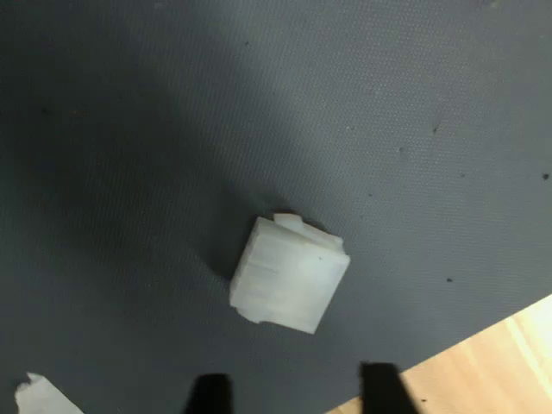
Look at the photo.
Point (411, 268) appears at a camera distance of 15.3cm.
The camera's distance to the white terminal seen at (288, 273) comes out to 13.8cm.
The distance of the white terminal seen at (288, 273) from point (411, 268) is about 3.9cm.
